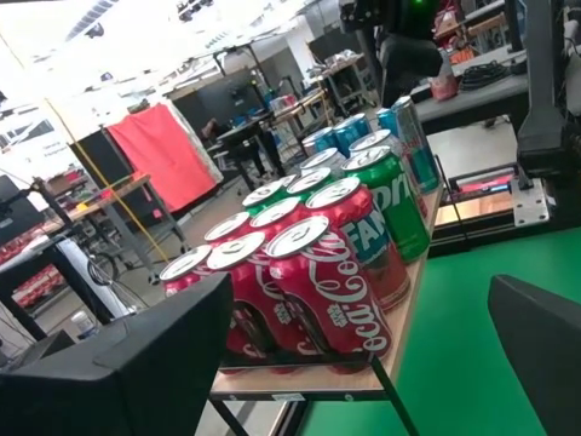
From the camera's view, does the green can at (373, 164) sit to the right or to the left of the silver lid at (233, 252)?
A. left
B. right
Answer: B
Which horizontal direction in the frame should the gripper slide to get away from the red Coca-Cola can at (318, 274)?
A. right
B. left
Answer: A
In the wrist camera image, which vertical direction is the red Coca-Cola can at (318, 274) from the green can at (373, 164)? Choose down or up.
A. down
B. up
Answer: A
On screen, must the green can at (373, 164) move down or up to reach the silver lid?
A. down
B. up
Answer: A
